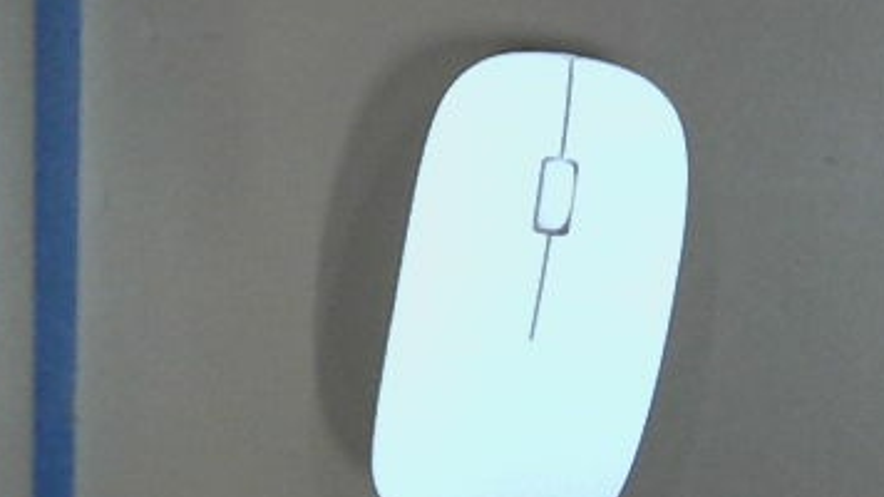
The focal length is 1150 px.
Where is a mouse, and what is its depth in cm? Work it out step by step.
Position in the image: (542, 247)
Opposite edges: (398, 274), (669, 320)
Size in the image = √((669 - 398)² + (320 - 274)²) = 275 px
Actual size ≈ 5.8 cm
Distance from the camera = focal length · actual size / size in the image = 1150 · 5.8 / 275 = 24.3 cm
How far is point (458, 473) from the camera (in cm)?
25.3
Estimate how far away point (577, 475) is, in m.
0.253
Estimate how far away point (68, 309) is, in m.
0.260
